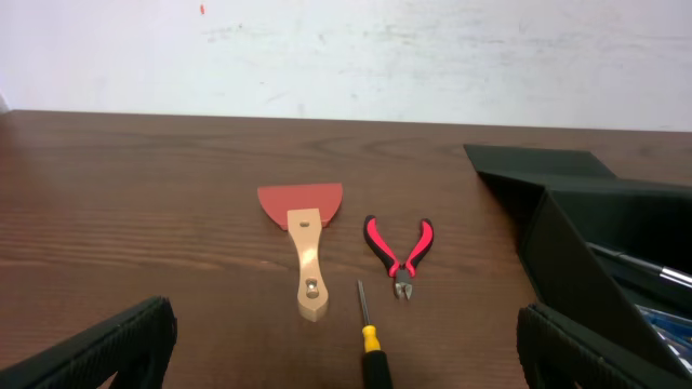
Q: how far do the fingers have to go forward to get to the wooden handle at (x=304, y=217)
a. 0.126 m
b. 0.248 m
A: b.
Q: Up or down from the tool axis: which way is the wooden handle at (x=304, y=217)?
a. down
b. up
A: a.
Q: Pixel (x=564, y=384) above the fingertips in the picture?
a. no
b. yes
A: a.
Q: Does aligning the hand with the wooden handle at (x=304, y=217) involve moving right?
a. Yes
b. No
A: b.
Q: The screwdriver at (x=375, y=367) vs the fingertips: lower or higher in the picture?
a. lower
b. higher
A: a.
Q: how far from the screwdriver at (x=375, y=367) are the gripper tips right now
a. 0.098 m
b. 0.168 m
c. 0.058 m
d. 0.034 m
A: b.
